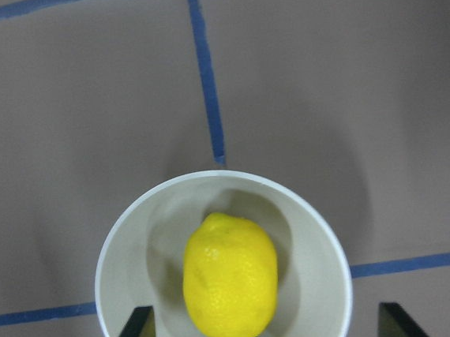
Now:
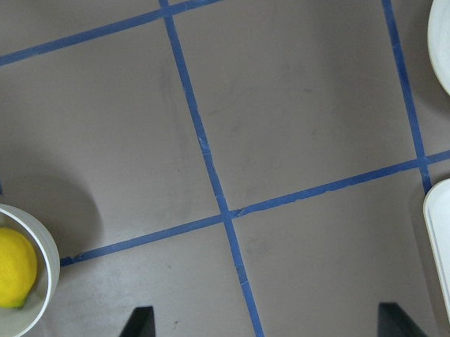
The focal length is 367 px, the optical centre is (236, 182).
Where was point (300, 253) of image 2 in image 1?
out of view
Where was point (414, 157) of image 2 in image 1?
out of view
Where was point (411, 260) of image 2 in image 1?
out of view
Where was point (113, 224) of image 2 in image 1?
[395, 227]
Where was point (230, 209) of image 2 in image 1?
out of view
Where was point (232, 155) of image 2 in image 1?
out of view
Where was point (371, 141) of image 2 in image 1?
out of view
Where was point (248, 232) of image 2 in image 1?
out of view
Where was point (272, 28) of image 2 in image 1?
out of view
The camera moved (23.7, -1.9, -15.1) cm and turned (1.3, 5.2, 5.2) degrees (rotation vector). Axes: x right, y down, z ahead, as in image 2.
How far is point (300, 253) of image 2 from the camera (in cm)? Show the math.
Match in image 1: out of view, so can't triangulate
Depth by eye ≈ 43.6 cm
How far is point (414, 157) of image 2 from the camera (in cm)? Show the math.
Match in image 1: out of view, so can't triangulate
Depth by eye ≈ 42.4 cm
